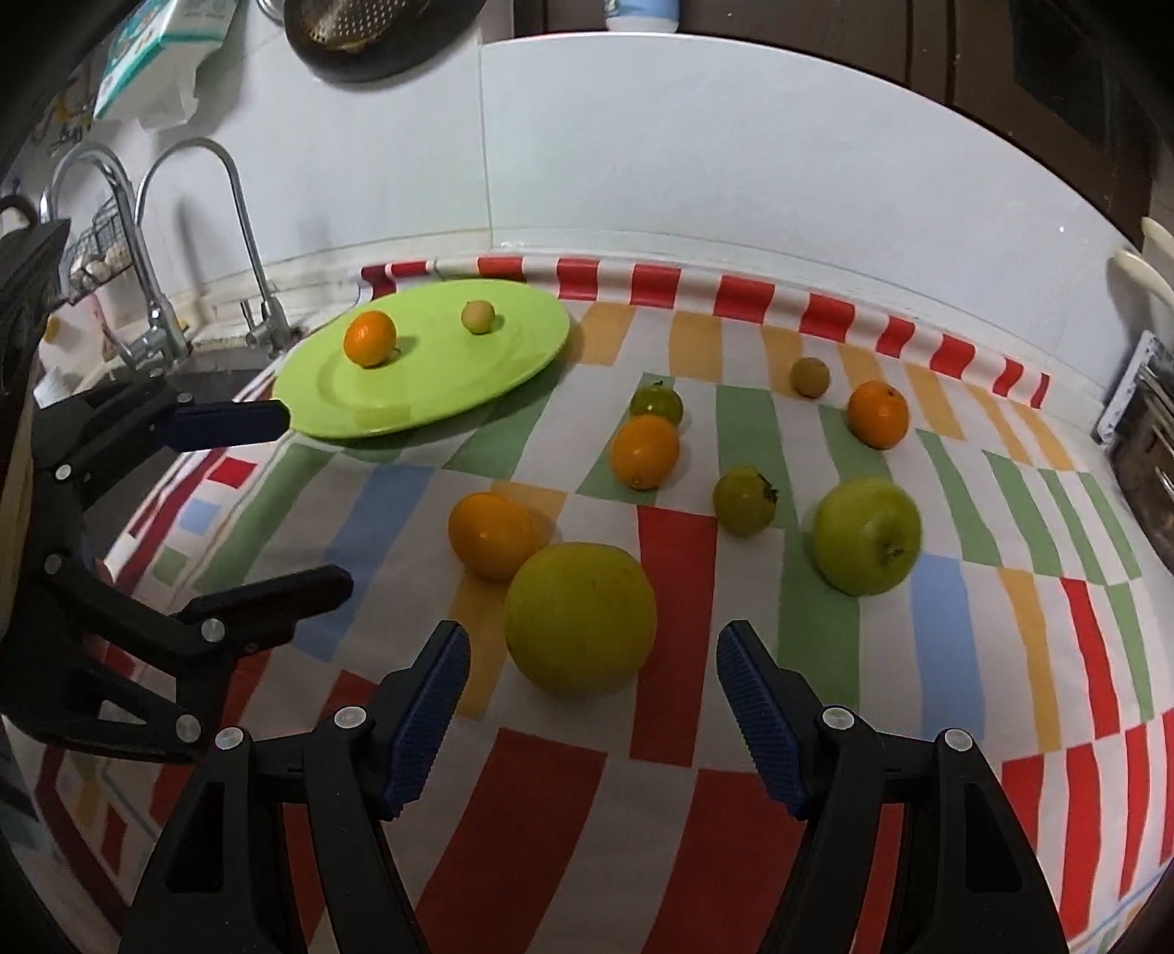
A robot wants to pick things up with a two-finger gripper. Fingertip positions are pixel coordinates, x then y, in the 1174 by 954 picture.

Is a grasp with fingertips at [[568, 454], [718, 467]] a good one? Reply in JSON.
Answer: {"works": true}

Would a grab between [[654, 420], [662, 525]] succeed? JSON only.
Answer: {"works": true}

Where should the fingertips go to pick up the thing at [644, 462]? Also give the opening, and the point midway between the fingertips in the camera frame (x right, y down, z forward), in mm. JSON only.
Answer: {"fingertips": [[589, 459], [696, 472]], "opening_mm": 52, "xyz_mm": [23, -19, 214]}

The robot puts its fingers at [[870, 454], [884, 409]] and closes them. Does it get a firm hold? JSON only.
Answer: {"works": true}

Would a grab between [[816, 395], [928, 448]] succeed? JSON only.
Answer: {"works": true}

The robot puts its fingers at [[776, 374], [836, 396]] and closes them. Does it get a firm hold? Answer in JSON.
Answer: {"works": true}

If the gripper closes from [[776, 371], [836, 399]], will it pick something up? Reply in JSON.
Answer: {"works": true}

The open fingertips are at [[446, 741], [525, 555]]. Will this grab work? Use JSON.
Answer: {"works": false, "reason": "slips"}

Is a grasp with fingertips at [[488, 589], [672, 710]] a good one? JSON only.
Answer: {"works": true}

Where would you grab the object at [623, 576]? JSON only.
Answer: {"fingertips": [[481, 641], [682, 635]]}

